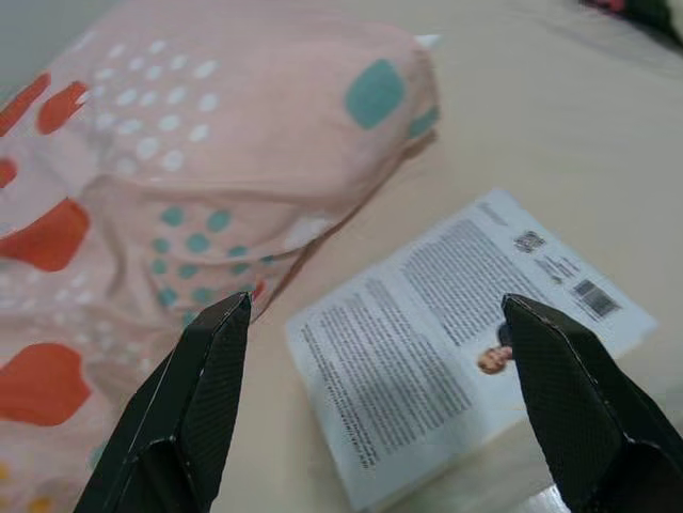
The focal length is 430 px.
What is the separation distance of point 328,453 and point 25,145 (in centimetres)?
32.8

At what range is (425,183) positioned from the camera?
37.1 centimetres

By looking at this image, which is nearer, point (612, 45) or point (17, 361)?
point (17, 361)

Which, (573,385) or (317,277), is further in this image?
(317,277)

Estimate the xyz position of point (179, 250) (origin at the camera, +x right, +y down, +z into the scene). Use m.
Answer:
(-0.111, 0.000, 0.296)

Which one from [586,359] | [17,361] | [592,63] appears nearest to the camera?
[586,359]

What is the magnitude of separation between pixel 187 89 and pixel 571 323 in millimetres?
297

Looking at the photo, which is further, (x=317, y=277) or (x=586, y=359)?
(x=317, y=277)

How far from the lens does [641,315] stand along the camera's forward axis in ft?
0.827

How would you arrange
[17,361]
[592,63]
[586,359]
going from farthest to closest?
1. [592,63]
2. [17,361]
3. [586,359]

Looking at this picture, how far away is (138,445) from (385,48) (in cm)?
29.5

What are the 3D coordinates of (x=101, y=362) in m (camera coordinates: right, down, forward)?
(-0.163, 0.076, 0.291)

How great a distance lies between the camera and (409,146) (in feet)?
1.292

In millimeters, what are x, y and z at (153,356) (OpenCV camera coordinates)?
(-135, 75, 307)

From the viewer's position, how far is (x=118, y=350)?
295 millimetres

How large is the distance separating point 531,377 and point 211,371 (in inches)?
2.78

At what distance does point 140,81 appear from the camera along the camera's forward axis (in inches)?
12.53

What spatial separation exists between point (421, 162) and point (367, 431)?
0.230 meters

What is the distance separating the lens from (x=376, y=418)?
0.891ft

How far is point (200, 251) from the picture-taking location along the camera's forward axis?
29.7cm

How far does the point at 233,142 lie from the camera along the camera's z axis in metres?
0.292

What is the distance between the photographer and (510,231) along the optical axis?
0.310 metres

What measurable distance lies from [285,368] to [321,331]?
0.044m
